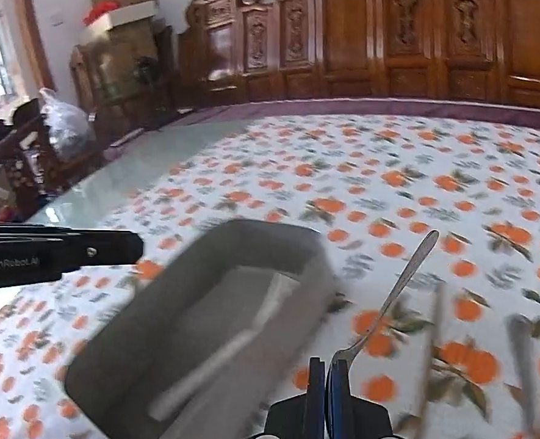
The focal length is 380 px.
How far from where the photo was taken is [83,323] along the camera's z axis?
0.363m

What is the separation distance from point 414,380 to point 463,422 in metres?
0.045

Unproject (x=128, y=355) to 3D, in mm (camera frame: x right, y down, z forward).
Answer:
(-117, 103, 274)

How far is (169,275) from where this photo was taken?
12.14 inches

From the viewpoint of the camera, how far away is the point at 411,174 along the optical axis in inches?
18.00

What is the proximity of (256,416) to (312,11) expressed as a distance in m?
1.567

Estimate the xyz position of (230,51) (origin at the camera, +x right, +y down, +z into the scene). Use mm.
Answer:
(-218, -847, 1760)

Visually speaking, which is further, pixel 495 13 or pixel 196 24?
pixel 196 24

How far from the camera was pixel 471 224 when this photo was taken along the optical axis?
33.8 centimetres

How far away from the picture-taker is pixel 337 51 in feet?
4.576

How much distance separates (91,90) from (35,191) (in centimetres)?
90.3

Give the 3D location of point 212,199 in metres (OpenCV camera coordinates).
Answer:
(-0.084, -0.030, 0.541)

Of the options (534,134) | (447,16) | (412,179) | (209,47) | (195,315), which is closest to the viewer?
(195,315)

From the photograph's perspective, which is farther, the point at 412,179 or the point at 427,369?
the point at 412,179

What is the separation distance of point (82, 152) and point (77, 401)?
185.9cm

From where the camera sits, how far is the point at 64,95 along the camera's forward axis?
2.024 m

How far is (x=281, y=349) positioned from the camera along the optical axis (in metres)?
0.236

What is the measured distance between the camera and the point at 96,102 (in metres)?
1.856

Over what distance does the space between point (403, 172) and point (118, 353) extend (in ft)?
1.295

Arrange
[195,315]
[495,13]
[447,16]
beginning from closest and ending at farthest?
[195,315]
[495,13]
[447,16]

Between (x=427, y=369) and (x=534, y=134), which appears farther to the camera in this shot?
(x=534, y=134)

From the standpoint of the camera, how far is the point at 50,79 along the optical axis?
1933mm

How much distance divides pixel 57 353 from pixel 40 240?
0.252m
